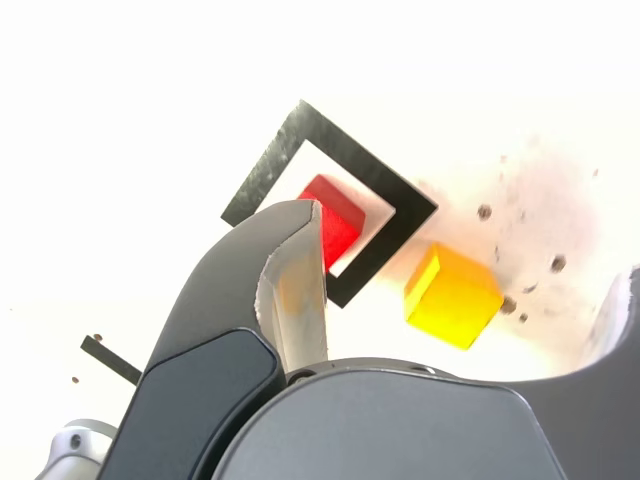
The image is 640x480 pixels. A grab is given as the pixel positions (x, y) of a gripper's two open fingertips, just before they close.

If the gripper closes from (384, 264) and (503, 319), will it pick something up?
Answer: Yes

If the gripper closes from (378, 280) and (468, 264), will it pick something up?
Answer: No

